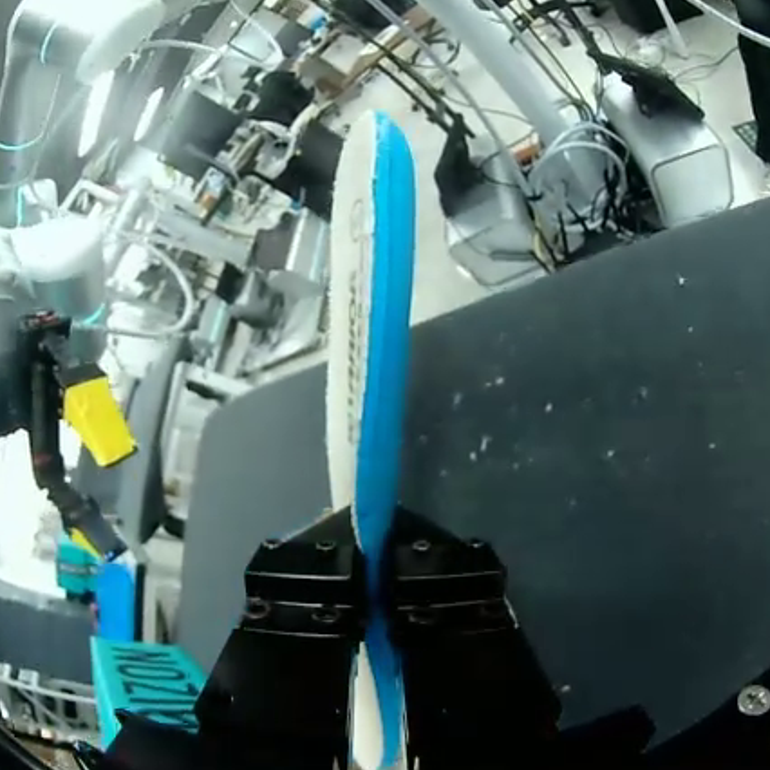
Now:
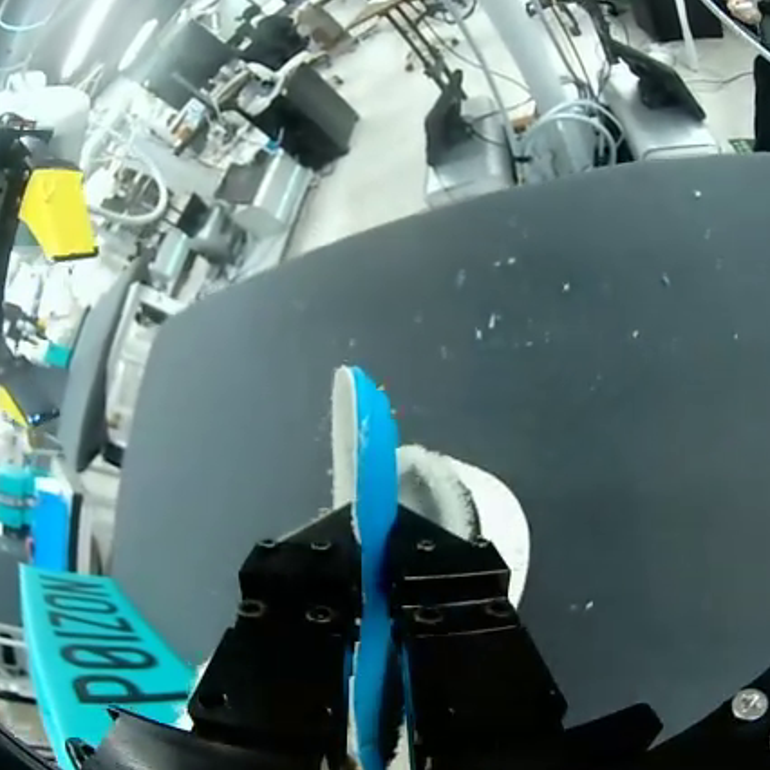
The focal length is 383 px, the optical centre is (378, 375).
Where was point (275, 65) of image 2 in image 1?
[286, 121]
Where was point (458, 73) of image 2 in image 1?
[458, 114]
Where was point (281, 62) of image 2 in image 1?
[291, 117]
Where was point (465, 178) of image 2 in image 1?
[482, 225]
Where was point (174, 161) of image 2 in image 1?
[202, 232]
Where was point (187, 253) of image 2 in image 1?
[228, 320]
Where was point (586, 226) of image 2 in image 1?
[571, 338]
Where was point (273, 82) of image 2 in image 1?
[286, 142]
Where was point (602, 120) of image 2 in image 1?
[606, 140]
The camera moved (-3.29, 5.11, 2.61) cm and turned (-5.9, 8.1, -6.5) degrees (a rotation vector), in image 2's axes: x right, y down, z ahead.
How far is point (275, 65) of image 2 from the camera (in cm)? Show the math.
In image 1: (286, 121)
Lens distortion: too large to triangulate
Estimated depth ≈ 296.1 cm
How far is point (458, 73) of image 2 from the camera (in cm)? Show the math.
In image 1: (458, 114)
Lens distortion: too large to triangulate
Estimated depth ≈ 76.8 cm
